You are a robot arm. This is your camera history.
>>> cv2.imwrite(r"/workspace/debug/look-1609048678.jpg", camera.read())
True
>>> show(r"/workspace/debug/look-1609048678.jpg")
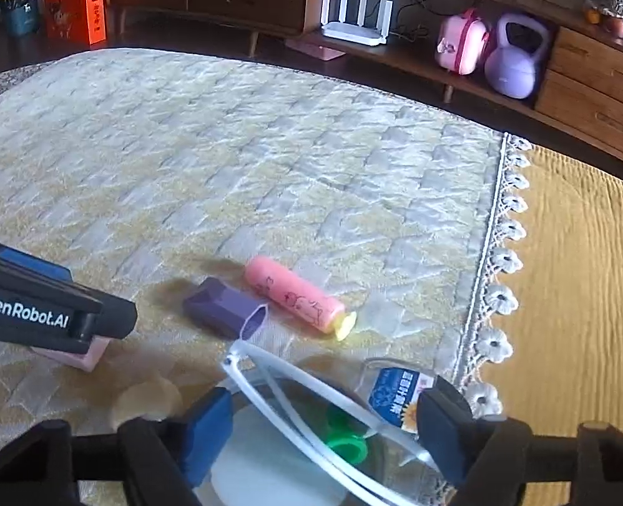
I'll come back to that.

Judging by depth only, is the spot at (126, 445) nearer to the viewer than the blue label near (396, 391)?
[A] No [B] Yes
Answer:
B
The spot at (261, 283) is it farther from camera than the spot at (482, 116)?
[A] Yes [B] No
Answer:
B
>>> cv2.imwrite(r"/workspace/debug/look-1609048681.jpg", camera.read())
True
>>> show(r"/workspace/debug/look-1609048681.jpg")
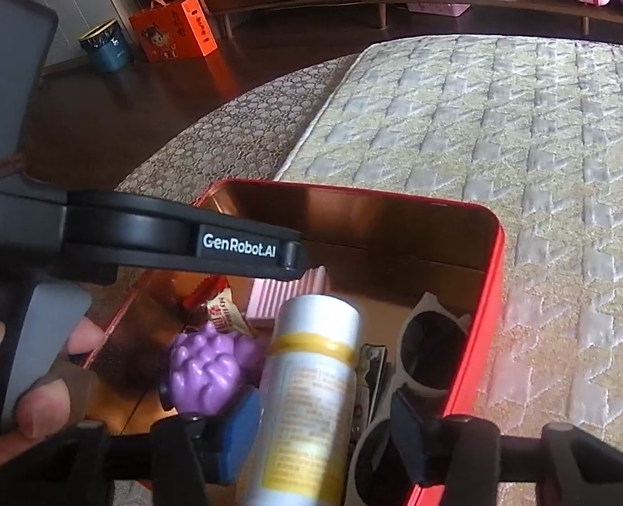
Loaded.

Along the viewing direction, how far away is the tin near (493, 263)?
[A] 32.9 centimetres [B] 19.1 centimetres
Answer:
B
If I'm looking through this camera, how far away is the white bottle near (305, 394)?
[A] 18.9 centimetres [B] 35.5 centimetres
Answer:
A
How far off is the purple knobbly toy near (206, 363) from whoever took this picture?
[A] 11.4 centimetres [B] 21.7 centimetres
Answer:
B
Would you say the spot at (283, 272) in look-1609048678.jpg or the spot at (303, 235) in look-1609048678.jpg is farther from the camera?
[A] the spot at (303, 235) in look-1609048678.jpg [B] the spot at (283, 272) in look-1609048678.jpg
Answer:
A
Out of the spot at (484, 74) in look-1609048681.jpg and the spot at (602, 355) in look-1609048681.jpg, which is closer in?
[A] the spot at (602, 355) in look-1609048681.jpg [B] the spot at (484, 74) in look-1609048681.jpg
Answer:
A
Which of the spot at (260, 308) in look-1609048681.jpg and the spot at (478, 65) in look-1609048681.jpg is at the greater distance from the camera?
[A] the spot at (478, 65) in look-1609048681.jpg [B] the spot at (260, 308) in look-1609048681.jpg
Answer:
A
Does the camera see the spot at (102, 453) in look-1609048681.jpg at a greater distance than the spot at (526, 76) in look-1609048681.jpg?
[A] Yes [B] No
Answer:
B
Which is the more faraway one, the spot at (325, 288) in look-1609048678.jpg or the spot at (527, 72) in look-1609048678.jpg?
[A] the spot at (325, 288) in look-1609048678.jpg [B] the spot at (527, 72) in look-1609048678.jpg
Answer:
B
